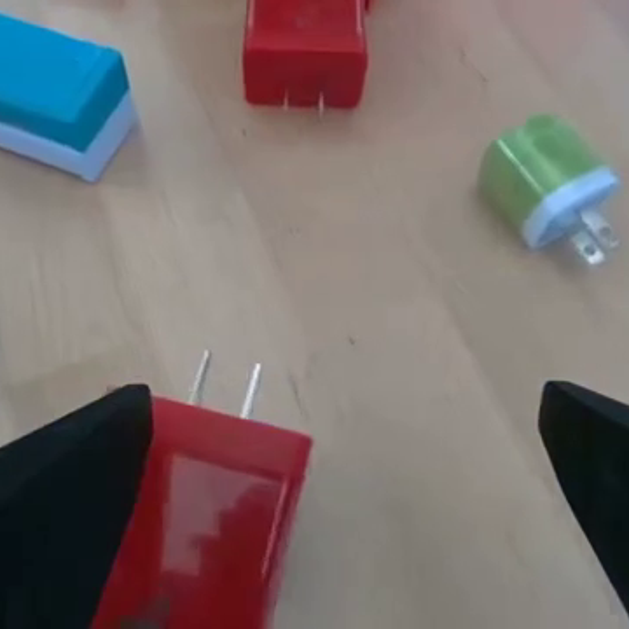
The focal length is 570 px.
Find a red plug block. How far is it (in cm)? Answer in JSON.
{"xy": [304, 34], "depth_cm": 20.4}
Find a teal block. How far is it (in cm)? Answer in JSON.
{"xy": [0, 69], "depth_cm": 18.2}
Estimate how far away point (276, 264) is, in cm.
19.5
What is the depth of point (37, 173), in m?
0.206
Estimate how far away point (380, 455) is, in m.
0.170
